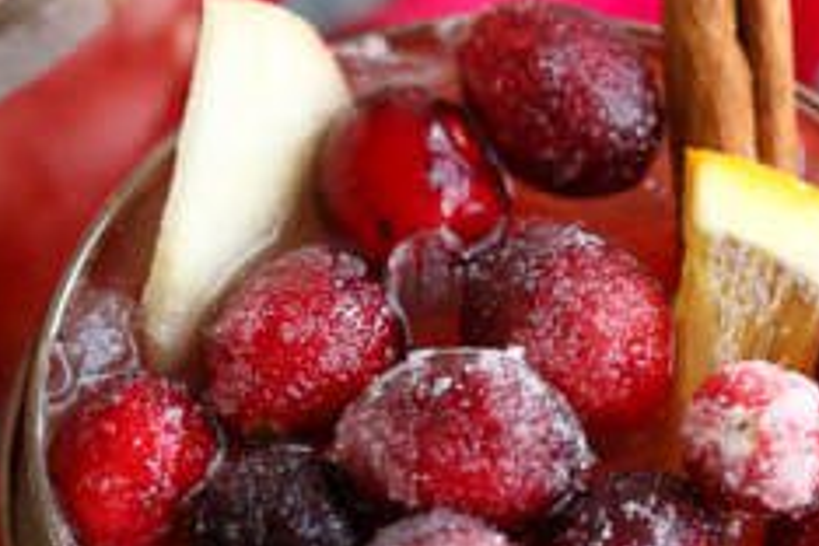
The z-distance from the camera to the apple slice seen at column 236, row 159 is 0.354 m.
In this image, the depth of the frozen cranberry seen at column 463, row 439 is roughly 0.334 m.
Taking depth into account, the point at column 127, row 246 and the apple slice seen at column 236, row 159 are 0.014 m apart.
The estimated distance from the frozen cranberry seen at column 463, row 439 to the point at column 229, row 117 is 0.037 m.
